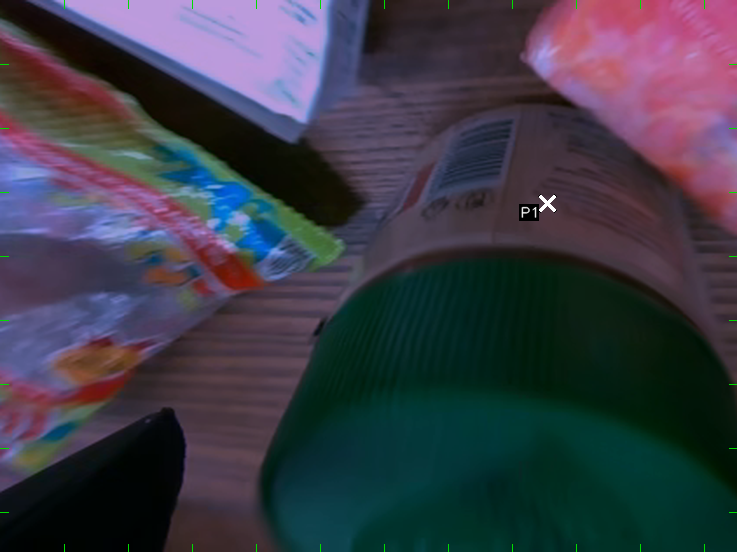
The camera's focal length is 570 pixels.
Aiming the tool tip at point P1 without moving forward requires 14 millimeters right and 41 millimeters up.
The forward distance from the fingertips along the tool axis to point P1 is 6 millimeters.
